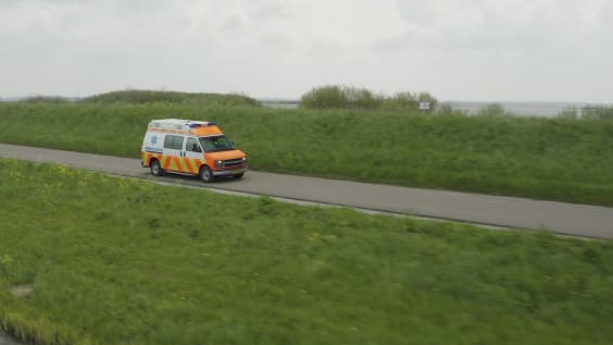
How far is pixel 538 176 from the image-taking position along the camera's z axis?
21.3m

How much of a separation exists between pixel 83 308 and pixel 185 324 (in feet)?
6.55

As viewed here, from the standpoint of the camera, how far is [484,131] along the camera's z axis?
83.9 feet

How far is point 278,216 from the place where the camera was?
1532 centimetres

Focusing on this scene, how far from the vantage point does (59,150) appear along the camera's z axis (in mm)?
35085

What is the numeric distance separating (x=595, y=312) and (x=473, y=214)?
290 inches

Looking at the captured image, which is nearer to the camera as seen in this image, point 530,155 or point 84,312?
point 84,312

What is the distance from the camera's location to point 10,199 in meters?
18.3

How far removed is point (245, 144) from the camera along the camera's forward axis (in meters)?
29.5

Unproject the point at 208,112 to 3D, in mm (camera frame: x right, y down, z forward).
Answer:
(-5568, -3383, 35364)

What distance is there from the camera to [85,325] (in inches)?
371

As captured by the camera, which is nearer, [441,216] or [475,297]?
[475,297]

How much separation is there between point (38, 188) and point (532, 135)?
58.5 feet

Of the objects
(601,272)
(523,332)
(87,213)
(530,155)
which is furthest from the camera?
(530,155)

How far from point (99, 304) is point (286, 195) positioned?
33.6 feet

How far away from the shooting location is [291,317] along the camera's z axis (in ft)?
30.2

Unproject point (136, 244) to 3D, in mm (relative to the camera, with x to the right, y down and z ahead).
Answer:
(-3661, 1544, 13394)

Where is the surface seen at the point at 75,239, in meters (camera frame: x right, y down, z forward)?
(-5.12, 1.49, 13.74)

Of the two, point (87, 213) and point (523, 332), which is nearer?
point (523, 332)

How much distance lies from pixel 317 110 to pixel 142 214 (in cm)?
1774

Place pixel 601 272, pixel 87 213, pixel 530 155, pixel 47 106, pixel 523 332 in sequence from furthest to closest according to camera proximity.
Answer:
pixel 47 106, pixel 530 155, pixel 87 213, pixel 601 272, pixel 523 332

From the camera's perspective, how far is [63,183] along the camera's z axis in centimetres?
1989

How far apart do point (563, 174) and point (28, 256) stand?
16687 millimetres
